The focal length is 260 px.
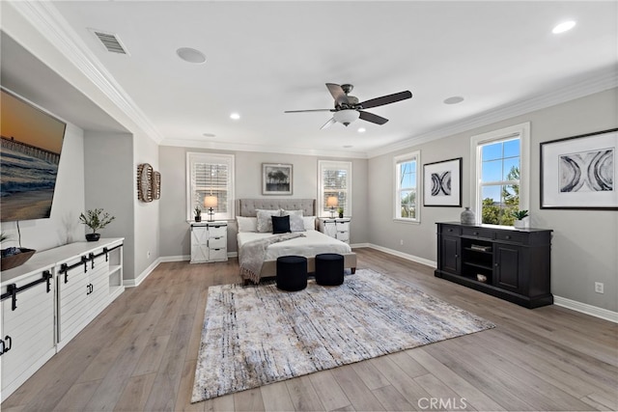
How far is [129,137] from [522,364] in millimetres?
5392

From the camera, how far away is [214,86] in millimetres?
3152

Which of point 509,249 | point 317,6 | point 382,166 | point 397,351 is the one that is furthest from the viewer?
point 382,166

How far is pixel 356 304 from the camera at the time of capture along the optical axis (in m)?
3.39

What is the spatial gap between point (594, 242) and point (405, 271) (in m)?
2.53

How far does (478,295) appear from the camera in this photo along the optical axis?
3.71 metres

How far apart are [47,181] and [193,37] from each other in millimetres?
2194

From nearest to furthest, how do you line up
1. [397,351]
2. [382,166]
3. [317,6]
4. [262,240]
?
[317,6]
[397,351]
[262,240]
[382,166]

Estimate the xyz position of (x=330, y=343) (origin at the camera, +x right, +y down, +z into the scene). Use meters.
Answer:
(0.20, 1.30, 2.47)

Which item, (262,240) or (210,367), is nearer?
(210,367)

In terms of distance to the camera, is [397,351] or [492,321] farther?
[492,321]

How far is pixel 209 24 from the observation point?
81.2 inches

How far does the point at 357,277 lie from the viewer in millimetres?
4539

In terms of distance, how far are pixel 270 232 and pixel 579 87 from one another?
520cm

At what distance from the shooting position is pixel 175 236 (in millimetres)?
5812

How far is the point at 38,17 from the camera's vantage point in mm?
1847

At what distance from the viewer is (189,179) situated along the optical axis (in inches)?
233

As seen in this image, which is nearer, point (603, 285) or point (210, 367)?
point (210, 367)

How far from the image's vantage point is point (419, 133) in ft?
17.7

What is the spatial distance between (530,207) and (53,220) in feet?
20.3

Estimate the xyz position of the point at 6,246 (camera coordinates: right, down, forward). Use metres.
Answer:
(-2.81, 0.38, 2.43)

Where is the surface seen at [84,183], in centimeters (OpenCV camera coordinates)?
(-325, -32, 380)

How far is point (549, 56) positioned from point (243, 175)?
5480mm
